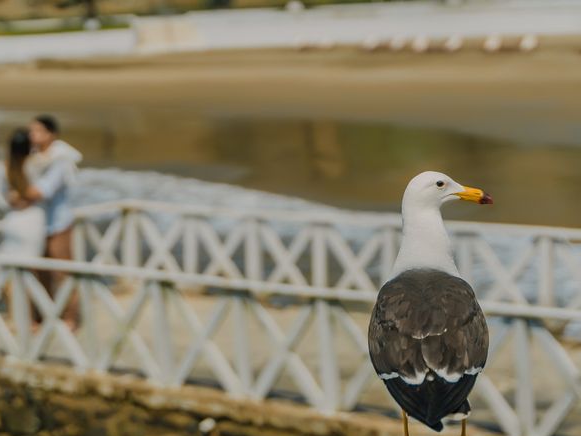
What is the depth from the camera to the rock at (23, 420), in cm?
1437.1
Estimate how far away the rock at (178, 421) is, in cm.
1389.7
